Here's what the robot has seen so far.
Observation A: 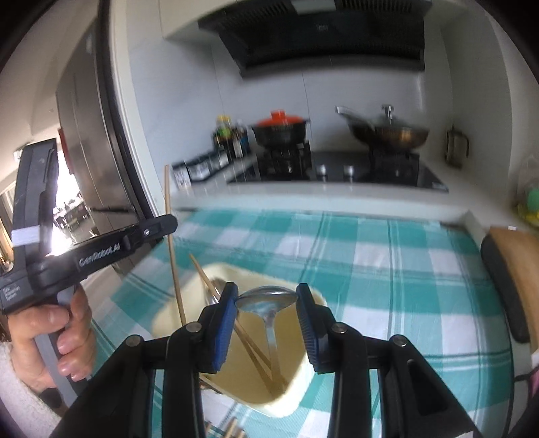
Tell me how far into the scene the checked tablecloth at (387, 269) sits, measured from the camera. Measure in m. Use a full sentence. Along the camera's viewing axis, the checked tablecloth at (387, 269) is 0.343 m out.
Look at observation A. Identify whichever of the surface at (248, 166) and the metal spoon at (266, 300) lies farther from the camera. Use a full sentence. For the surface at (248, 166) versus the metal spoon at (266, 300), the deeper object is the surface at (248, 166).
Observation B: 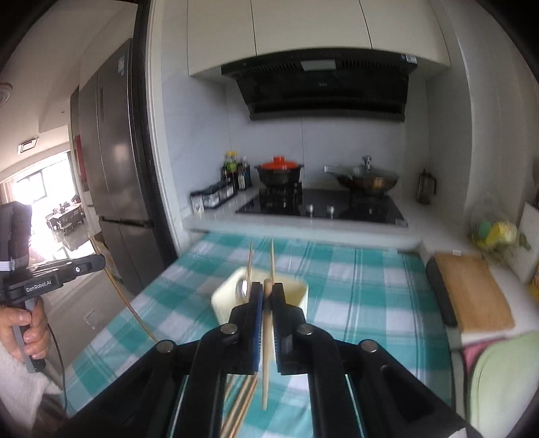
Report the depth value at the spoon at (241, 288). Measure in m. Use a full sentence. Seen from the camera, the spoon at (241, 288) lies at a depth of 0.432 m.
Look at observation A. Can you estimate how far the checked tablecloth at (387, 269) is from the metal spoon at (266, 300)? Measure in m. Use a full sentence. The actual distance between the metal spoon at (266, 300) and the checked tablecloth at (387, 269) is close to 0.332 m.
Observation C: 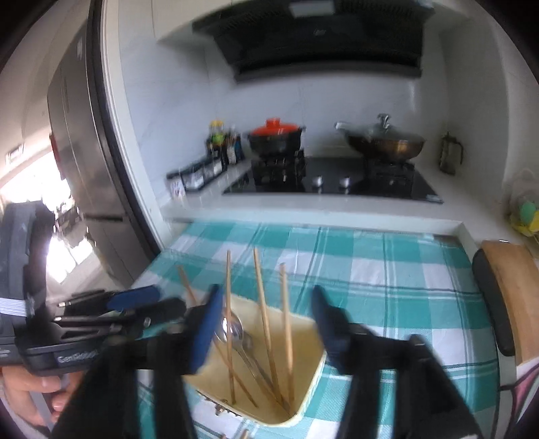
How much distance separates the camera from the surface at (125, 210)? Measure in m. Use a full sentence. The distance between the lens and the surface at (125, 210) is 0.743 m.
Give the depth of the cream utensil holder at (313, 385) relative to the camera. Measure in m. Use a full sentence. Along the camera's viewing axis, the cream utensil holder at (313, 385) is 0.157 m out.
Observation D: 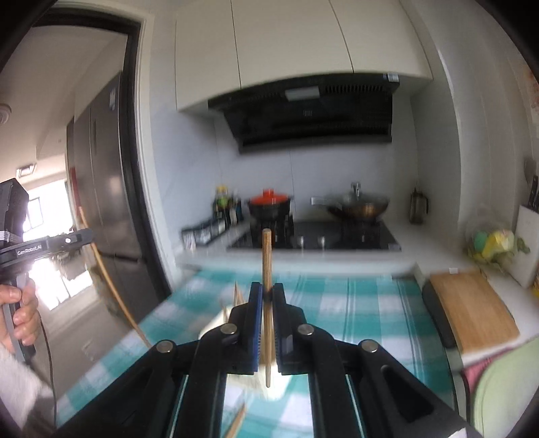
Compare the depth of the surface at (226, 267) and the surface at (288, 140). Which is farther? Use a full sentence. Out of the surface at (226, 267) and the surface at (288, 140), the one further from the camera is the surface at (288, 140).
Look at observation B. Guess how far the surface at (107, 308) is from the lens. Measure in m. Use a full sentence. The photo places the surface at (107, 308) at a depth of 1.524 m.
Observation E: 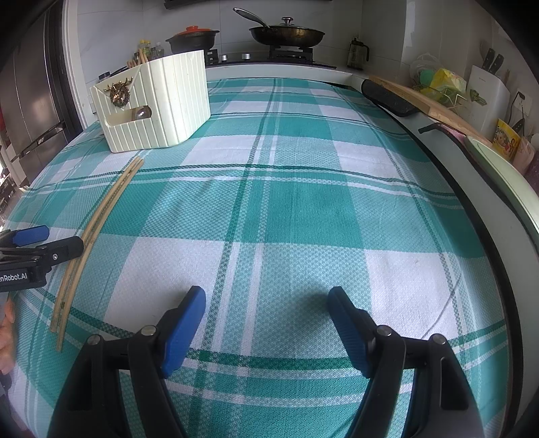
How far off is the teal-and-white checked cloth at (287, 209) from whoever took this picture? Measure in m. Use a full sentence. In this image, the depth of the teal-and-white checked cloth at (287, 209) is roughly 0.164 m.
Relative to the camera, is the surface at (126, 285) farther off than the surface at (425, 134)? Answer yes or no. No.
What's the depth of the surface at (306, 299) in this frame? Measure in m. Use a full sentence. From the look of it, the surface at (306, 299) is 0.118 m from the camera.
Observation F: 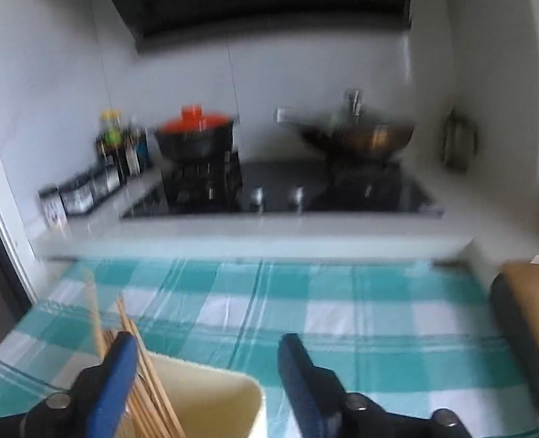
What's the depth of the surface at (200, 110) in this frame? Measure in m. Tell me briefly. The surface at (200, 110) is at a depth of 0.820 m.
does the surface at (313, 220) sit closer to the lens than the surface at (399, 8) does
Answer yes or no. Yes.
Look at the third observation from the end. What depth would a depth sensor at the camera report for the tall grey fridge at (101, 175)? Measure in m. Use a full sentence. The camera sees the tall grey fridge at (101, 175) at a depth of 0.896 m.
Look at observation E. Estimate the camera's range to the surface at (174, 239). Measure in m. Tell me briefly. The surface at (174, 239) is at a depth of 0.146 m.
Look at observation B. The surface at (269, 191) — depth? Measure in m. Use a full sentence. The distance between the lens and the surface at (269, 191) is 1.016 m.
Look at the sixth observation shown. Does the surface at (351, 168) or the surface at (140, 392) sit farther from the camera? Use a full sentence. Between the surface at (351, 168) and the surface at (140, 392), the more distant from the lens is the surface at (351, 168).
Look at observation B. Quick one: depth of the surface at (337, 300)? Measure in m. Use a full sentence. The estimated depth of the surface at (337, 300) from the camera is 0.493 m.
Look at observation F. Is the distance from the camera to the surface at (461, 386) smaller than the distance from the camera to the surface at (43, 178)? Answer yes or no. Yes.
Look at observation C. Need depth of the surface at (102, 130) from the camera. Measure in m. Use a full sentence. Looking through the camera, the surface at (102, 130) is about 0.519 m away.
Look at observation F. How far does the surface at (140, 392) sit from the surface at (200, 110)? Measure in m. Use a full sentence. Between the surface at (200, 110) and the surface at (140, 392), the distance is 0.734 m.
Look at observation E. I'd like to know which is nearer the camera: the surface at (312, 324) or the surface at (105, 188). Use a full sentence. Between the surface at (312, 324) and the surface at (105, 188), the one that comes first in depth is the surface at (312, 324).
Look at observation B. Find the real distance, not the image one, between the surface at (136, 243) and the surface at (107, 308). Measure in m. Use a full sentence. The surface at (107, 308) lies at a distance from the surface at (136, 243) of about 1.111 m.
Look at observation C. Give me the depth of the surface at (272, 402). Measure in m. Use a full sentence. The camera is separated from the surface at (272, 402) by 0.219 m.
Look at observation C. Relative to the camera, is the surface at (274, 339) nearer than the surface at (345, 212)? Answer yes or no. Yes.
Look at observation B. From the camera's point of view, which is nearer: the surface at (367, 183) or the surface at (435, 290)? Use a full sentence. Of the surface at (367, 183) and the surface at (435, 290), the lower depth value goes to the surface at (435, 290).
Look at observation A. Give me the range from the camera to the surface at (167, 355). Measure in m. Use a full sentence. From the lens, the surface at (167, 355) is about 0.058 m away.
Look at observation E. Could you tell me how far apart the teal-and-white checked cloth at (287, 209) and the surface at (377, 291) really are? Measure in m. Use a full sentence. Measured in 3D, the distance from the teal-and-white checked cloth at (287, 209) to the surface at (377, 291) is 0.092 m.
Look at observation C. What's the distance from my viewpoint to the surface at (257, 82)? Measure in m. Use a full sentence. In camera coordinates, the surface at (257, 82) has a depth of 0.852 m.
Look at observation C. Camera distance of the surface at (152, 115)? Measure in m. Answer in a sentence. The camera's distance to the surface at (152, 115) comes out to 0.625 m.
